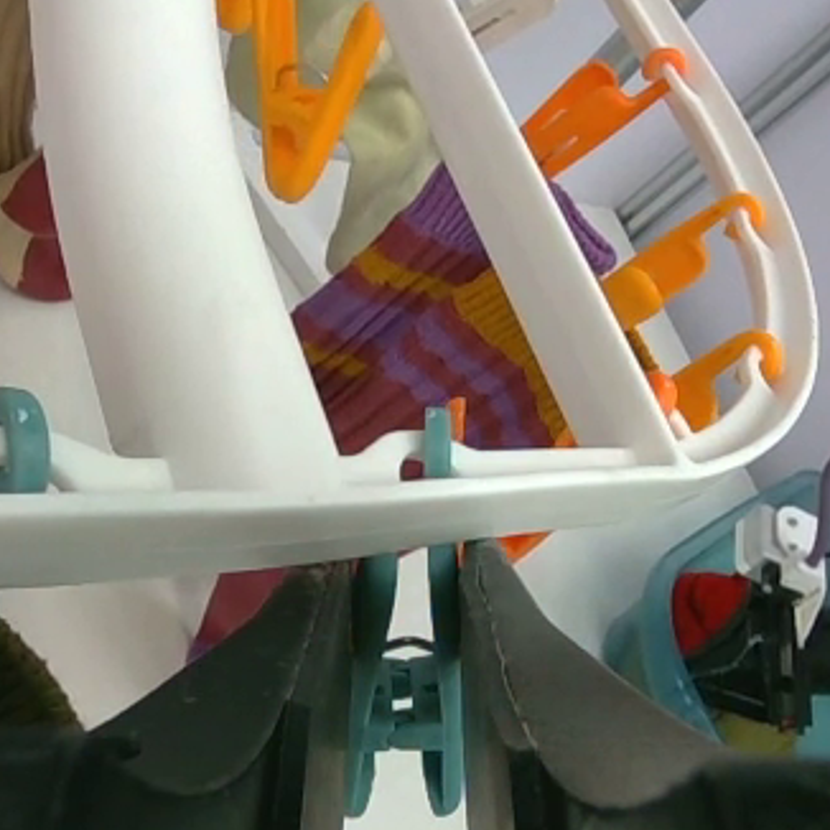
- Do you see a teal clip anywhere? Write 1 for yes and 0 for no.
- 1
